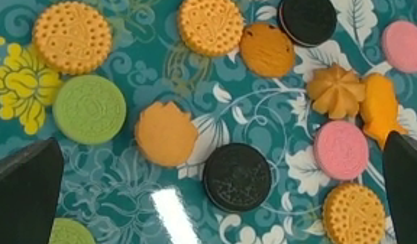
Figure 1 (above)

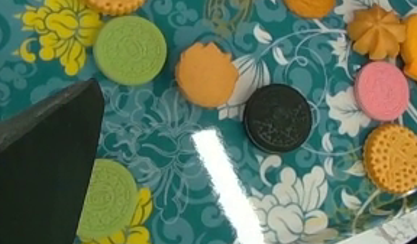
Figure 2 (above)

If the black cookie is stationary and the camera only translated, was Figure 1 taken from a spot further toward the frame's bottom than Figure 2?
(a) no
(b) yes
a
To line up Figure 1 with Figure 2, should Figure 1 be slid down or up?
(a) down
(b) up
b
